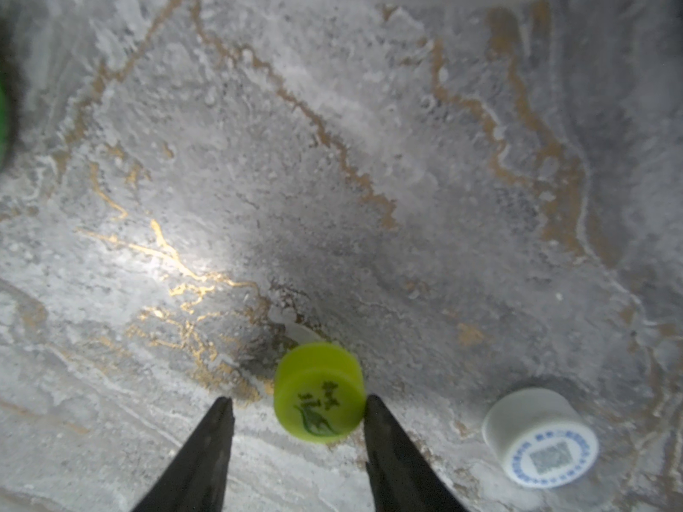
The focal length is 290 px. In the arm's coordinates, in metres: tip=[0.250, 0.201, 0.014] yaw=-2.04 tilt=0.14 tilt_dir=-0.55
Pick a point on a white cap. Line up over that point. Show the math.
White cap: at (544, 445)
Where the gripper would land: (301, 414)
Offset right in the picture ≈ 0.077 m
Offset up in the picture ≈ -0.005 m
Picture right, in the arm's axes = (cos(yaw), sin(yaw)) = (cos(-2.04), sin(-2.04)) = (-0.452, -0.892)
Picture up, in the arm's axes = (-sin(yaw), cos(yaw)) = (0.892, -0.452)
Move = offset right × picture right + offset up × picture up = 0.077 × (-0.452, -0.892) + (-0.005) × (0.892, -0.452) = (-0.039, -0.066) m
New position = tip + move = (0.250, 0.201) + (-0.039, -0.066) = (0.211, 0.135) m
Distance to move = √((-0.039)² + (-0.066)²) = 0.077 m
Lined up before the move (within 0.02 m)? 0.077 ≥ 0.02, so no
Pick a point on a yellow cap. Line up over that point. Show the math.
Yellow cap: at (319, 376)
Where the gripper would land: (301, 414)
Offset right in the picture ≈ 0.005 m
Offset up in the picture ≈ 0.019 m
Picture right, in the arm's axes = (cos(yaw), sin(yaw)) = (cos(-2.04), sin(-2.04)) = (-0.452, -0.892)
Picture up, in the arm's axes = (-sin(yaw), cos(yaw)) = (0.892, -0.452)
Move = offset right × picture right + offset up × picture up = 0.005 × (-0.452, -0.892) + 0.019 × (0.892, -0.452) = (0.015, -0.013) m
New position = tip + move = (0.250, 0.201) + (0.015, -0.013) = (0.265, 0.188) m
Distance to move = √(0.015² + (-0.013)²) = 0.01985 m
Lined up before the move (within 0.02 m)? 0.01985 < 0.02, so yes
